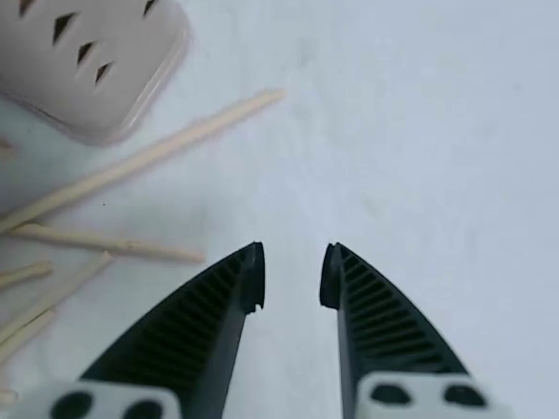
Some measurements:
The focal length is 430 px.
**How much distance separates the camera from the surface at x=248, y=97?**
0.195 m.

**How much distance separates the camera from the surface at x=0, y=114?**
0.184 m.

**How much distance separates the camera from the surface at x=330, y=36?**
0.200 m.

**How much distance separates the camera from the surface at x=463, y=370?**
0.083 m.

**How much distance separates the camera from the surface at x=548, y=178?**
0.206 m.

